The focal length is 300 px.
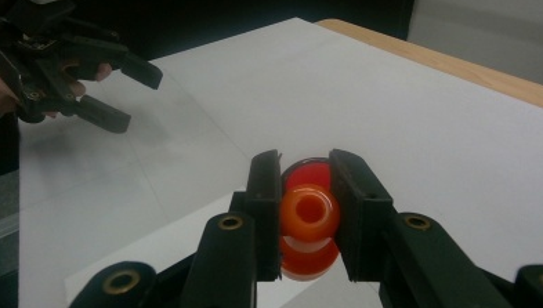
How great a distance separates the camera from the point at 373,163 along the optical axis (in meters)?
0.279

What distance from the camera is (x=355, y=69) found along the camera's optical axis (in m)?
0.426

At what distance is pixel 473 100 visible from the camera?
34.6 cm

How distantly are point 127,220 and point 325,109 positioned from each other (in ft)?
0.778

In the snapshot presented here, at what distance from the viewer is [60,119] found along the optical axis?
379 millimetres

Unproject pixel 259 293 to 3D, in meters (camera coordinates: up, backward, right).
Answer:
(-0.092, -0.196, -0.008)

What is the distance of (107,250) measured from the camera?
0.232 meters

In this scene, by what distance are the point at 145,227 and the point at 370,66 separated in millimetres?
359

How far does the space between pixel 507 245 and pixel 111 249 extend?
29.2 centimetres

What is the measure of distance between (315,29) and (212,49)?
0.633 feet

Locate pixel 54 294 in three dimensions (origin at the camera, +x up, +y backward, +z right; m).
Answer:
(-0.098, -0.208, -0.151)

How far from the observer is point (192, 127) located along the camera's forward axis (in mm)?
349

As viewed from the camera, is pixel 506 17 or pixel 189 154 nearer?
pixel 189 154

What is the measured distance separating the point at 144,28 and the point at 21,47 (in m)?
0.363

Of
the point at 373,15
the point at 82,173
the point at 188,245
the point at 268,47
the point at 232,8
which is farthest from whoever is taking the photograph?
the point at 373,15

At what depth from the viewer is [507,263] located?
195mm

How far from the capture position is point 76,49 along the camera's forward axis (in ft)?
0.925

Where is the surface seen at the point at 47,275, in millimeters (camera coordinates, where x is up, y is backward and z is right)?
(-89, -220, -164)

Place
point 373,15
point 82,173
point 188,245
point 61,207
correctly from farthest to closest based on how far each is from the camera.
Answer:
point 373,15 → point 82,173 → point 61,207 → point 188,245

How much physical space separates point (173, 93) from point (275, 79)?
14.1cm

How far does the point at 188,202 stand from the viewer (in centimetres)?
26.4

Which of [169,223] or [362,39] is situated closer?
[169,223]

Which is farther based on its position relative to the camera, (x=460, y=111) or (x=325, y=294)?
(x=460, y=111)
